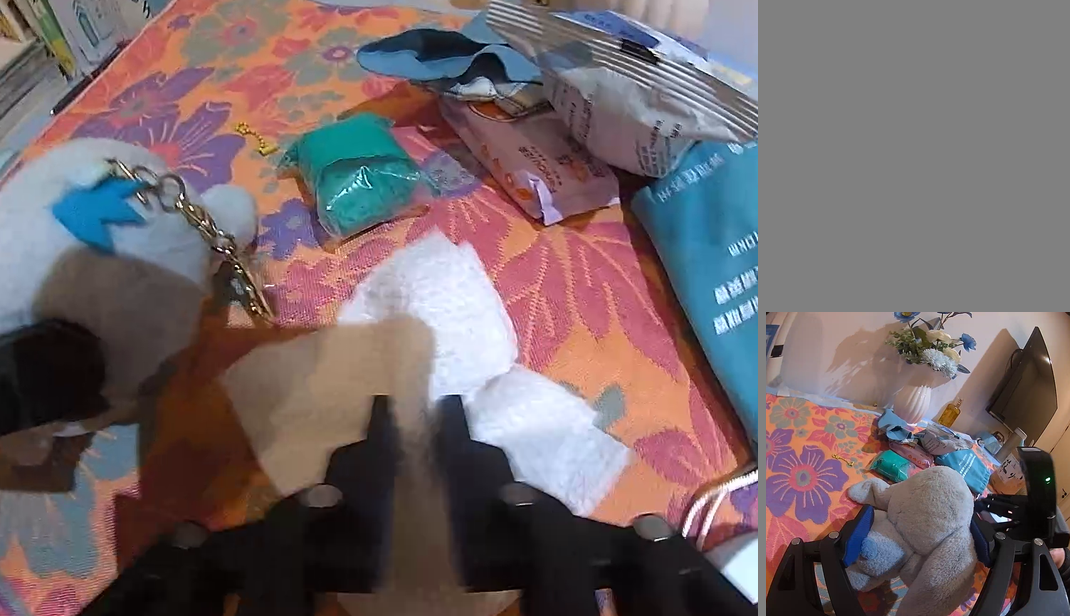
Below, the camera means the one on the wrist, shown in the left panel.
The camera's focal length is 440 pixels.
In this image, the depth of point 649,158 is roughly 4.7 inches.
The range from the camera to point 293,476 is 4.8 inches.
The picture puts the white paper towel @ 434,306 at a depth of 5.5 inches.
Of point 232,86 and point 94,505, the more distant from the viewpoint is point 232,86.
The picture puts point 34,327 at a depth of 2.3 inches.
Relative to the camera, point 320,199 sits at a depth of 6.1 inches.
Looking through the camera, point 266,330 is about 5.9 inches away.
